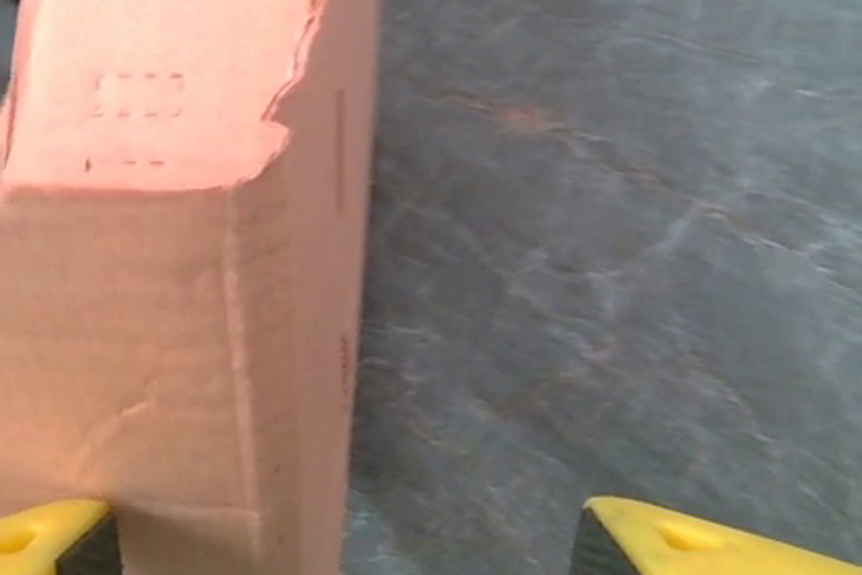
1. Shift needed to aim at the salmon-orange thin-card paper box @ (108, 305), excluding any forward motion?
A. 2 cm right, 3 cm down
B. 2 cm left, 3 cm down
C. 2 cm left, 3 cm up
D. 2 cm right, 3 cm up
C
